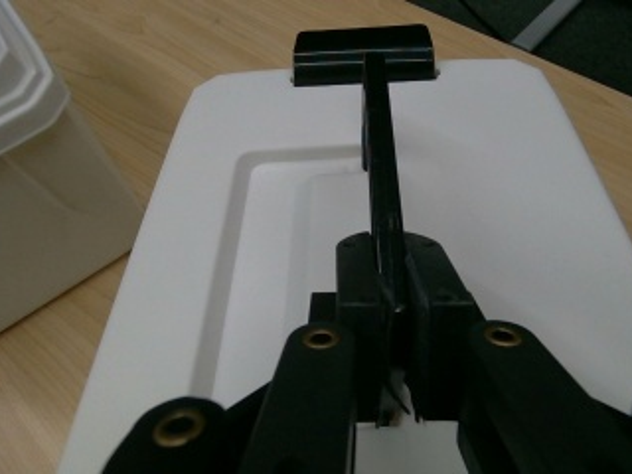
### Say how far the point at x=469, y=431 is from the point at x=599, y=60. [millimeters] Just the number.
1647

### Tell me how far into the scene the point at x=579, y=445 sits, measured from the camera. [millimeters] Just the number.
47

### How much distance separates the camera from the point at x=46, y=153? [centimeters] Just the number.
21

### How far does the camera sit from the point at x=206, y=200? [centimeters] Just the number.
18

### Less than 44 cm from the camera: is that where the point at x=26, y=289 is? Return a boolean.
True

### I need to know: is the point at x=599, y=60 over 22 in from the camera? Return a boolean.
True

